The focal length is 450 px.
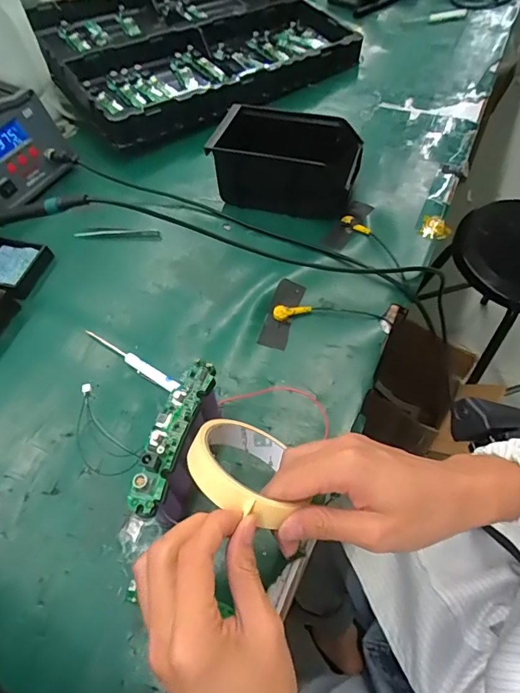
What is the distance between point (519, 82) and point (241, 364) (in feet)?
5.77

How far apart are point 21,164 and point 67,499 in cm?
43.4

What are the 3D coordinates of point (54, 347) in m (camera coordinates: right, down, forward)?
(-0.215, 0.001, 0.474)

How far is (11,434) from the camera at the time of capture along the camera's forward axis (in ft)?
1.39

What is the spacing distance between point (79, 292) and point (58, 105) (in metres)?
0.36

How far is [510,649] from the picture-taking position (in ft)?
1.02

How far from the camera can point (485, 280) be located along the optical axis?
89.8cm

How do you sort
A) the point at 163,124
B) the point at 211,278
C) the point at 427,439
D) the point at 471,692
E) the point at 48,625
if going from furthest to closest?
the point at 427,439 > the point at 163,124 > the point at 211,278 > the point at 471,692 > the point at 48,625

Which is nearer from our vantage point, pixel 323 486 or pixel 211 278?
pixel 323 486

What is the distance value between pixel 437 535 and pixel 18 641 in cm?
30.8

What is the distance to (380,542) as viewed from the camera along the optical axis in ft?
0.88

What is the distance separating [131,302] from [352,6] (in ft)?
2.82

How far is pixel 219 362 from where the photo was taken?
450 mm

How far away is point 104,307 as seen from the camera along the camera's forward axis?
0.51 meters

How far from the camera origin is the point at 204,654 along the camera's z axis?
213 millimetres

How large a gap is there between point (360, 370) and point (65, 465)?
0.940 ft

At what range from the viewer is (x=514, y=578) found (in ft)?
1.40

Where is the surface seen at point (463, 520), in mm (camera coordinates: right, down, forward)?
(123, 105, 274)

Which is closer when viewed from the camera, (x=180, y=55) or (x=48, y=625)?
(x=48, y=625)

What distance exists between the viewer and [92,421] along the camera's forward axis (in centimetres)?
42.8

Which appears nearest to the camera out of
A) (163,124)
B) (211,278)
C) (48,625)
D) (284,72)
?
(48,625)

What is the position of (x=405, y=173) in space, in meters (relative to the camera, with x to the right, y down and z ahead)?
(0.194, -0.231, 0.604)

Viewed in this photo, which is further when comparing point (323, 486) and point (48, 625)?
point (48, 625)
